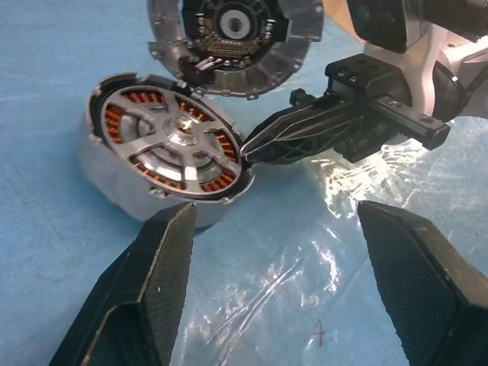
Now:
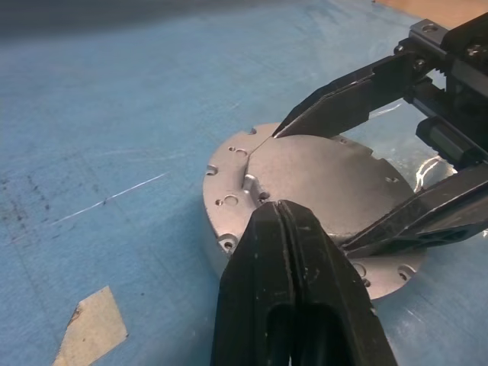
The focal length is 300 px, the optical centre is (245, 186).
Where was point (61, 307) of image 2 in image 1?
out of view
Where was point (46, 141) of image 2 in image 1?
out of view
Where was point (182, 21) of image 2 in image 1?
out of view
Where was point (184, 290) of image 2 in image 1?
[35, 192]
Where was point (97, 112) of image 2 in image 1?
out of view
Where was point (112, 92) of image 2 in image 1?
out of view
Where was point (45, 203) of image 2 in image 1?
out of view
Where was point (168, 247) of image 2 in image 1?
[28, 157]
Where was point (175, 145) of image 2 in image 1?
[58, 72]
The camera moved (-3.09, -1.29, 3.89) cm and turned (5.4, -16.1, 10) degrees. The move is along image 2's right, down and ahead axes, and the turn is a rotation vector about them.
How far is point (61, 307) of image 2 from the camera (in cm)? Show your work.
Match in image 1: out of view, so can't triangulate
Depth by eye ≈ 12.1 cm
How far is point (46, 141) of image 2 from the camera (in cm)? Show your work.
Match in image 1: out of view, so can't triangulate
Depth by eye ≈ 19.0 cm
